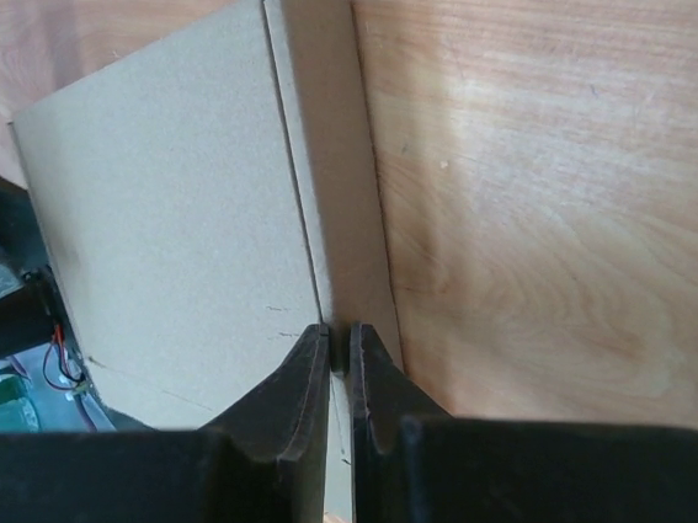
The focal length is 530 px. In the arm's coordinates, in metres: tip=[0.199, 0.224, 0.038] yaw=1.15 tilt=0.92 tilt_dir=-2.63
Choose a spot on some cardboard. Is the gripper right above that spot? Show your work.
Cardboard: at (196, 155)
Going straight down, the gripper lands at: (383, 307)
Offset right in the image ≈ -0.048 m
Offset up in the image ≈ 0.045 m
Image right, in the arm's axes = (cos(yaw), sin(yaw)) = (cos(1.15), sin(1.15)) = (0.408, 0.913)
Image up, in the arm's axes = (-sin(yaw), cos(yaw)) = (-0.913, 0.408)
Move = offset right × image right + offset up × image up = -0.048 × (0.408, 0.913) + 0.045 × (-0.913, 0.408) = (-0.061, -0.025) m
New position = tip + move = (0.199, 0.224) + (-0.061, -0.025) = (0.138, 0.199) m
Length of the move = √((-0.061)² + (-0.025)²) = 0.066 m
Lined up (within 0.02 m)? 0.066 ≥ 0.02, so no
